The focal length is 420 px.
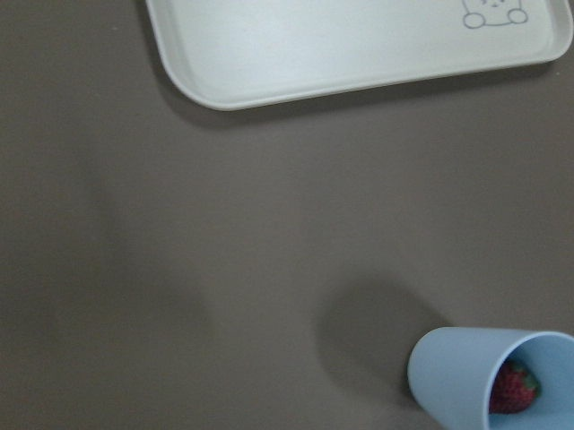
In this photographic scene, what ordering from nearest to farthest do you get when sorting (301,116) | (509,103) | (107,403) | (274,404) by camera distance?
(107,403)
(274,404)
(301,116)
(509,103)

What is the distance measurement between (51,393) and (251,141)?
6.90 inches

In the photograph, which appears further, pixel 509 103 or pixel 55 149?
pixel 509 103

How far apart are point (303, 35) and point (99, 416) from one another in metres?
0.25

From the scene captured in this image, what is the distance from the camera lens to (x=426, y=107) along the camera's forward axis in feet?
0.95

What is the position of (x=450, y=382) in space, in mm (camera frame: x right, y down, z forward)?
(84, 85, 215)

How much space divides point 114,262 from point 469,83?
26.6 centimetres

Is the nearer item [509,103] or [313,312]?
[313,312]

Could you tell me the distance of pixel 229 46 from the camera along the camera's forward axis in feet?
0.84

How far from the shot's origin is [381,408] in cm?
25.8

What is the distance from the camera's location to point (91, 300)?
224 mm

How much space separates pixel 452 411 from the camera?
0.21 metres

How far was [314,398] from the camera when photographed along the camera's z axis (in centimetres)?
24.8

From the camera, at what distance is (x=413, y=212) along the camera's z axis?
278mm

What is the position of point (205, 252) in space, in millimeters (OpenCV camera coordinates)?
(-47, 20, 242)

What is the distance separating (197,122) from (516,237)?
23.2 cm

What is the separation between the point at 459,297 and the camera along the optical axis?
0.917 feet

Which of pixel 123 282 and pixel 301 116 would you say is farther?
pixel 301 116

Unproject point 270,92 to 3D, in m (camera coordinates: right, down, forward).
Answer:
(-0.011, -0.078, 0.260)

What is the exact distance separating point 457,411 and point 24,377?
0.22 m

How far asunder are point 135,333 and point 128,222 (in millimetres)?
61

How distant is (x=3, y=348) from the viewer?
8.32 inches

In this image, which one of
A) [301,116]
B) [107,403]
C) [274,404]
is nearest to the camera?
[107,403]
